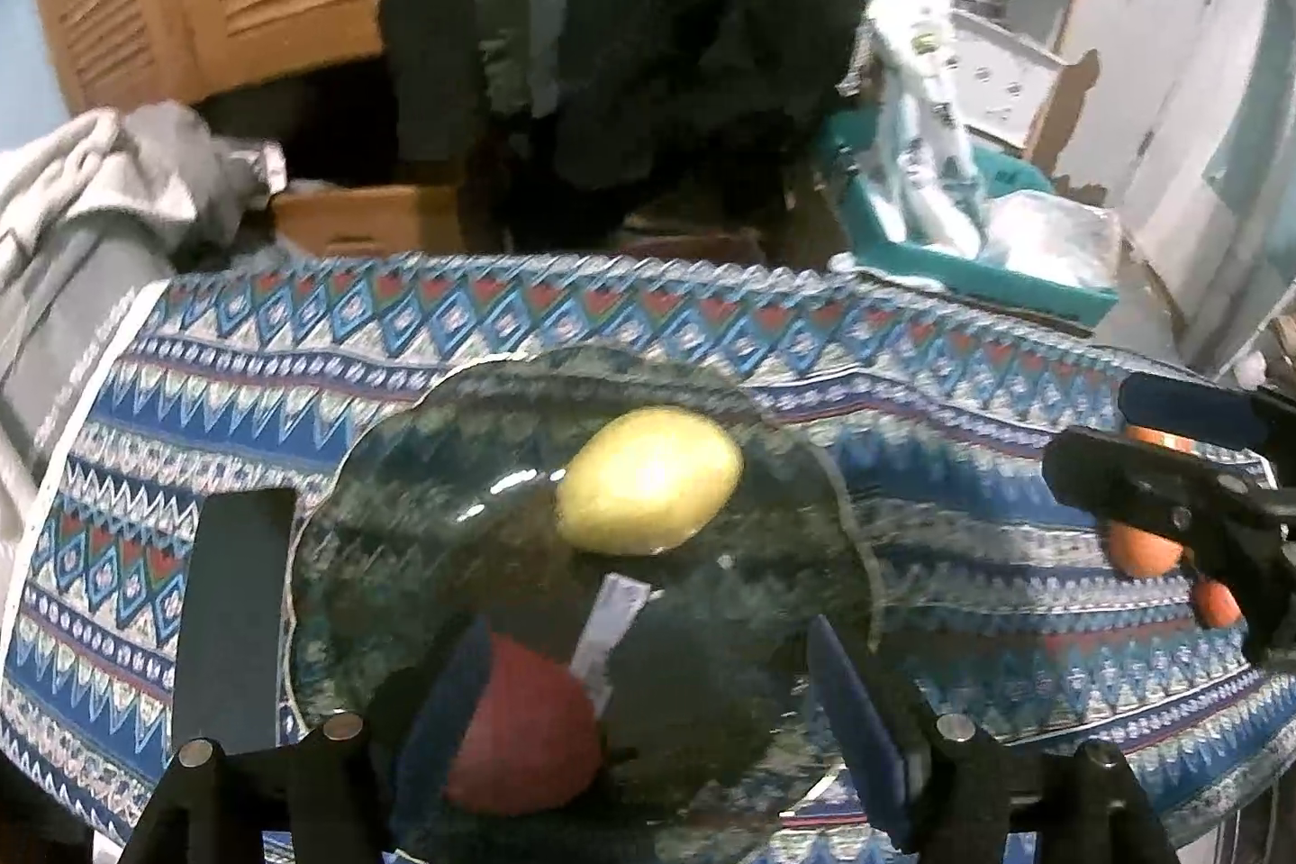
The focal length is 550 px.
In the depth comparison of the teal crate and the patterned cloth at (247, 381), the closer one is the patterned cloth.
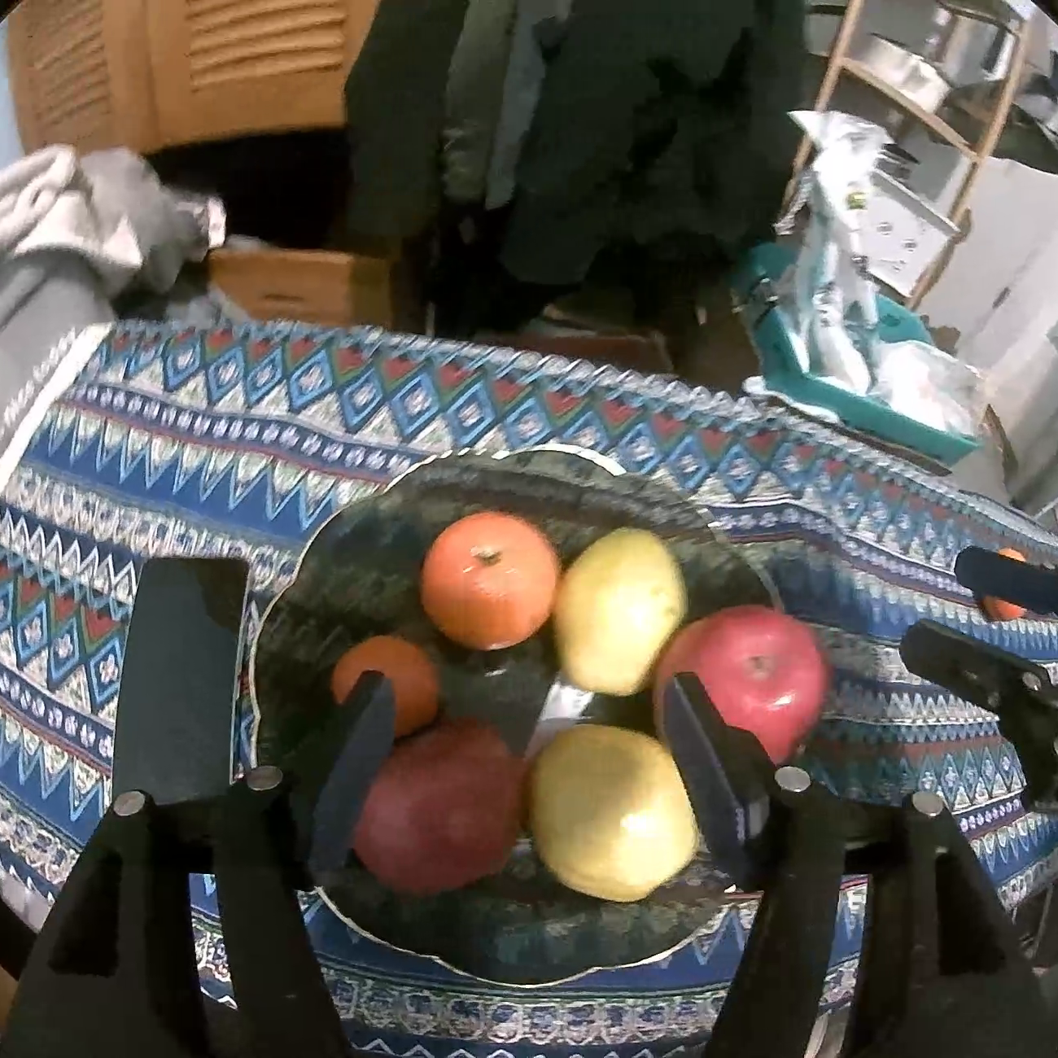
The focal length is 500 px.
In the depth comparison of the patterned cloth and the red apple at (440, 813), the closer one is the red apple.
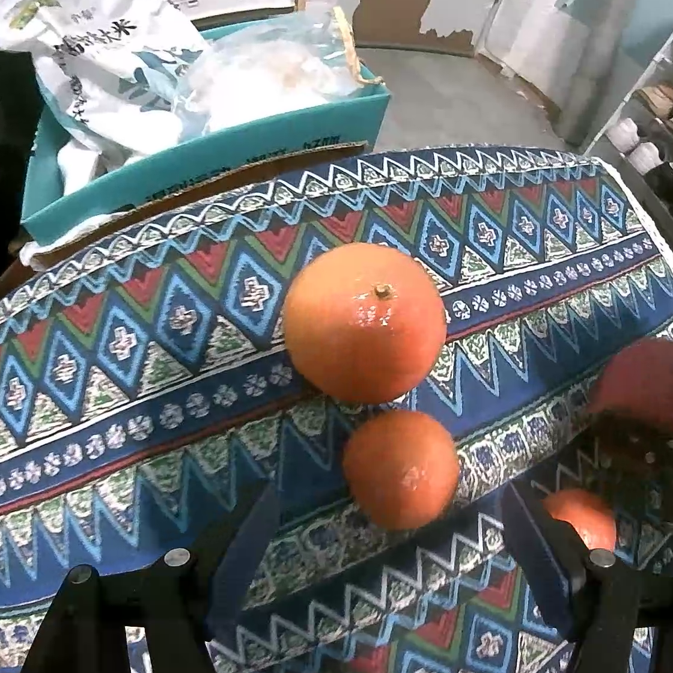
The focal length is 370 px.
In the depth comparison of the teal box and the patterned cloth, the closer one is the patterned cloth.
